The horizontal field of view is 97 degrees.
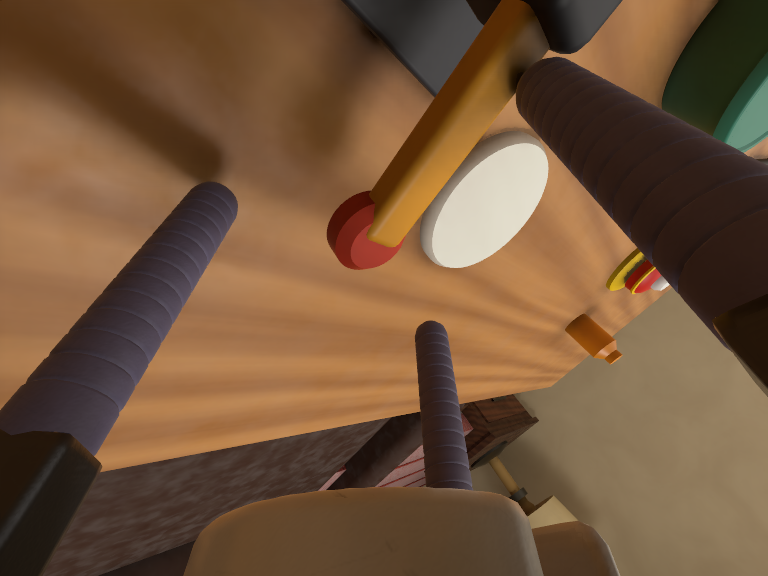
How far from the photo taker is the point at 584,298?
51.9cm

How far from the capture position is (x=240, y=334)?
204 mm

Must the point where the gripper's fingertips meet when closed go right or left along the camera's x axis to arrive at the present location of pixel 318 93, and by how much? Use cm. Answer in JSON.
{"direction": "left", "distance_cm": 2.9}

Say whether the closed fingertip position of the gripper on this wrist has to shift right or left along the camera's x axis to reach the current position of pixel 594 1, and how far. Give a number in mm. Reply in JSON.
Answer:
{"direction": "right", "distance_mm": 50}

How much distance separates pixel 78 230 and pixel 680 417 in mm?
2799

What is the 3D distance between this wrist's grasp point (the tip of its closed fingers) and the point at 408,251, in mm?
91

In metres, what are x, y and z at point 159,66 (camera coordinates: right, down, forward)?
(-0.069, -0.068, 0.105)

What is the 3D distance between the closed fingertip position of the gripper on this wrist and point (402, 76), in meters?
0.064

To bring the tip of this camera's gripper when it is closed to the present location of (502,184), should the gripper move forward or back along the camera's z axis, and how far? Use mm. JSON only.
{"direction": "forward", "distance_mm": 66}

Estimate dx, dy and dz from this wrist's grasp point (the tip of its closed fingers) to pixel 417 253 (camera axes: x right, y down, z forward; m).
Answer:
(0.020, 0.002, 0.096)

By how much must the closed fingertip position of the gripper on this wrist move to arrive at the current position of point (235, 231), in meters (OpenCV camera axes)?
(-0.071, 0.000, 0.017)

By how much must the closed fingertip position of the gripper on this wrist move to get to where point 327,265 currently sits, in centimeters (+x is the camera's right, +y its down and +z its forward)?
(-3.6, 1.3, 6.1)

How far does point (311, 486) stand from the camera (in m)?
1.127

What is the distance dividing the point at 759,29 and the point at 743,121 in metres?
0.051

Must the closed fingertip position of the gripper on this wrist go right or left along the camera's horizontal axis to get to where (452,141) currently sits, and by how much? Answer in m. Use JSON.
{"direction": "right", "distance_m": 0.018}

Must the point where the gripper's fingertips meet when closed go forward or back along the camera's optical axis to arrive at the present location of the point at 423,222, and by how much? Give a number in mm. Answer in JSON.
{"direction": "forward", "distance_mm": 73}

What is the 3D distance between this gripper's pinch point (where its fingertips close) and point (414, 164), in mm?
35

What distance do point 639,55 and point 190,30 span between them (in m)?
0.248

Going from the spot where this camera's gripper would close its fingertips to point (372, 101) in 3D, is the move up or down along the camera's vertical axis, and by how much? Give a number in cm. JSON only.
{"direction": "up", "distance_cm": 5.4}

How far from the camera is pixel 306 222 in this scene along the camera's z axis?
0.172 metres
